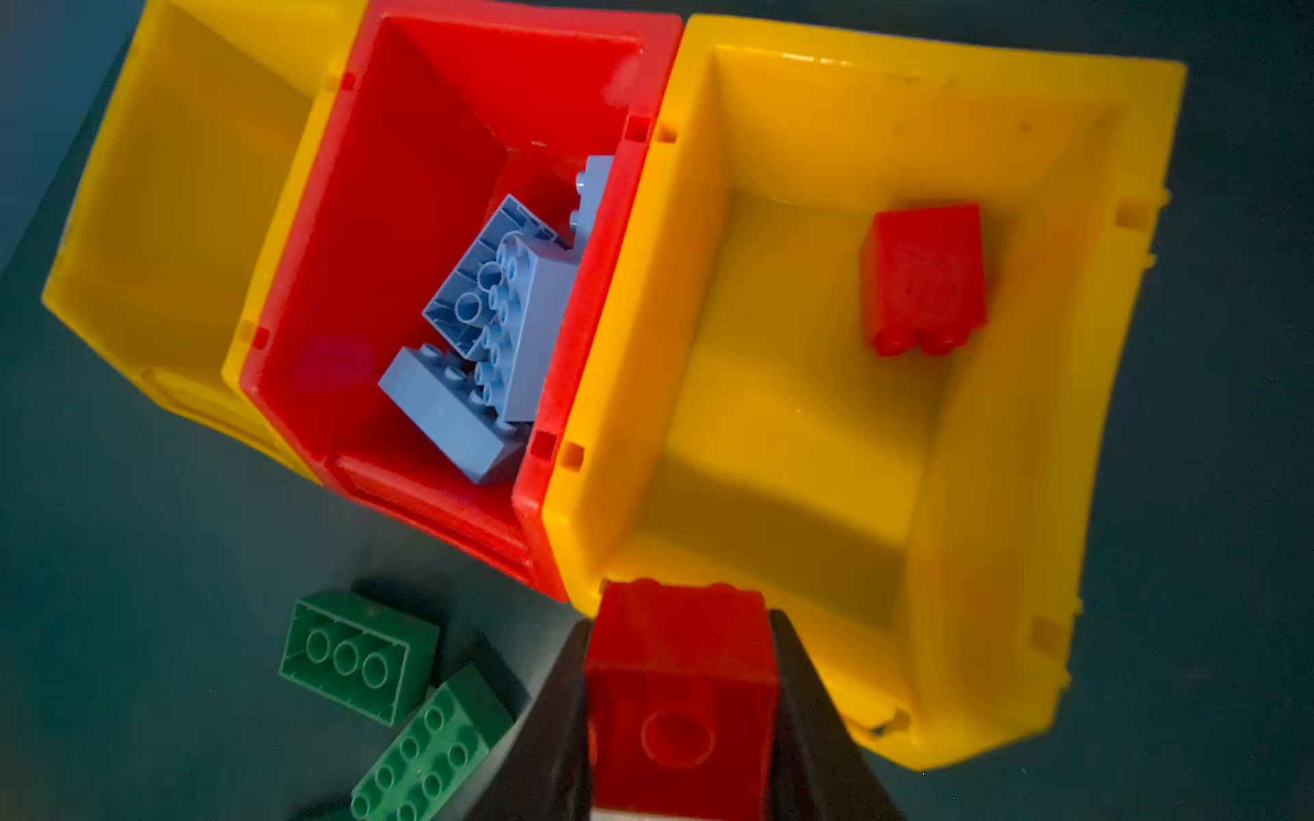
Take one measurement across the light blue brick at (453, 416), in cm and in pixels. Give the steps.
Actual span ≈ 2.3 cm
Opposite edges: (431, 440), (475, 393)
Span in the image = √((475 - 431)² + (440 - 393)²) = 64 px
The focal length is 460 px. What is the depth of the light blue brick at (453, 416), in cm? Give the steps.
Distance = focal length · actual span / span in the image = 460 · 2.3 / 64 = 16.5 cm
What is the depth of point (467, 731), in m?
0.18
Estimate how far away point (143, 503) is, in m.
0.27
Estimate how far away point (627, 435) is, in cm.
14.7
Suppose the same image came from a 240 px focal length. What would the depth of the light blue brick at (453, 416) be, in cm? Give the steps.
Distance = focal length · actual span / span in the image = 240 · 2.3 / 64 = 8.6 cm
